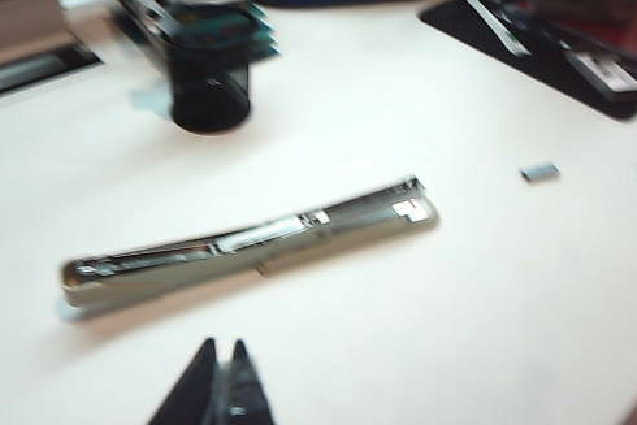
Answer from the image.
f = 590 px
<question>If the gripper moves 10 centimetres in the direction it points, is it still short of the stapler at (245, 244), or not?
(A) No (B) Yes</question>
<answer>B</answer>
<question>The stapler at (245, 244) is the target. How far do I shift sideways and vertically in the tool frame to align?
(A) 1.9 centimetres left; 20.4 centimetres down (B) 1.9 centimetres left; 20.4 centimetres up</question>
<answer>A</answer>
